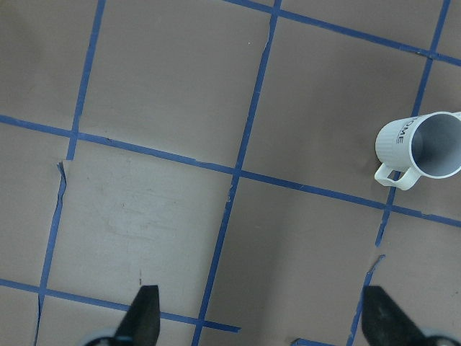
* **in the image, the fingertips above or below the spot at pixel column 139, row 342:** above
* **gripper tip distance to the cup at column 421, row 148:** 18 inches
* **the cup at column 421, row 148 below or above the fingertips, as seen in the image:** above
